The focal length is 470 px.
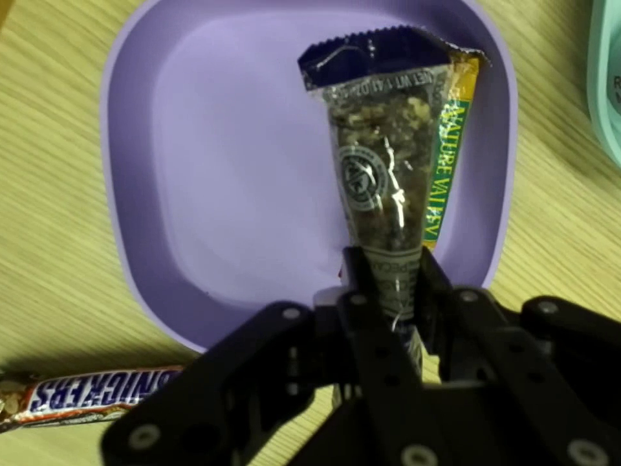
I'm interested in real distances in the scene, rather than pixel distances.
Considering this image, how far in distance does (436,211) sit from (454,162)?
0.93 inches

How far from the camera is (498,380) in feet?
0.298

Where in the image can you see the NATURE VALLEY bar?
(444,166)

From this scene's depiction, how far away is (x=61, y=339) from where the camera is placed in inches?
10.57

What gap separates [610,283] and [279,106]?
21.0 cm

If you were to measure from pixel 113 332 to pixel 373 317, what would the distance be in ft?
0.667

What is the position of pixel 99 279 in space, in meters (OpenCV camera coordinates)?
(-0.116, 0.025, 0.258)

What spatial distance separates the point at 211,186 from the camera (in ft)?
0.794

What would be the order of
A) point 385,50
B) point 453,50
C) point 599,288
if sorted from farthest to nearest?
point 599,288 → point 453,50 → point 385,50

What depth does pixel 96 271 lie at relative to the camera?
10.09 inches

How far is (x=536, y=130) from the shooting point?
24.2cm

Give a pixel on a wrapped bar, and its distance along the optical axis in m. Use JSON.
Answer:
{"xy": [384, 152], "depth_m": 0.142}

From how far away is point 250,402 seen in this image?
0.103m

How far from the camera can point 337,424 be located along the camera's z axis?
0.085 metres

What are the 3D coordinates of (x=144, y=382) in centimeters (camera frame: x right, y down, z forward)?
(-8.9, 8.0, 25.2)

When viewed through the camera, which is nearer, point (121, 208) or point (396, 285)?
point (396, 285)

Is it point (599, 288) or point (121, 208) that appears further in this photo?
point (599, 288)

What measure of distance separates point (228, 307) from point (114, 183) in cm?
9.1

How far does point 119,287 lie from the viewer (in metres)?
0.260
